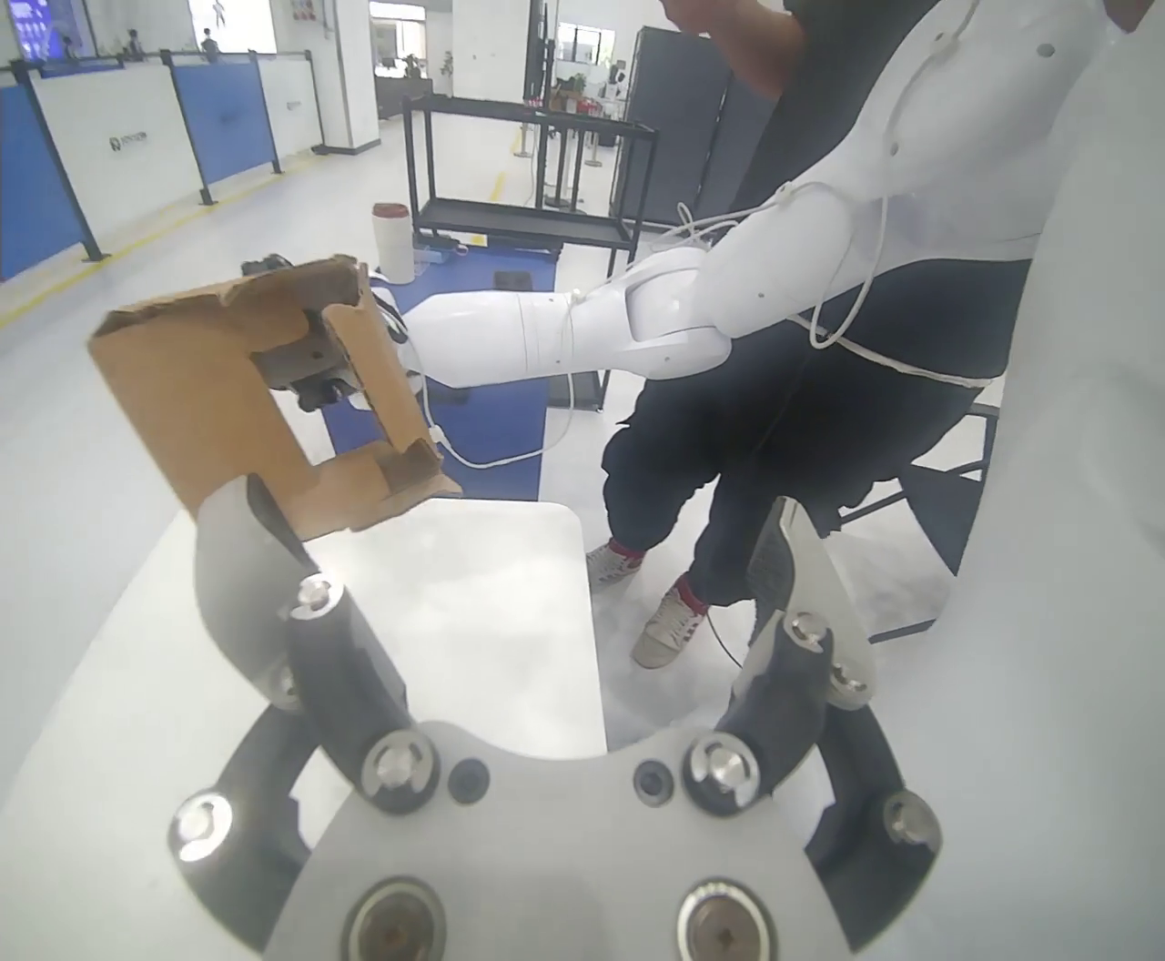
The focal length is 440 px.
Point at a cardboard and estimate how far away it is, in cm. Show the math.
Position in the image: (192, 365)
Edges: (218, 286), (322, 534)
Apparent size = √((322 - 218)² + (534 - 286)²) = 269 px
Real size ≈ 8.0 cm
Depth = focal length · real size / apparent size = 440 · 8.0 / 269 = 13.1 cm
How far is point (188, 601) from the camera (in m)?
0.520
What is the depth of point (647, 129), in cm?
133.3
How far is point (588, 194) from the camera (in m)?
4.746
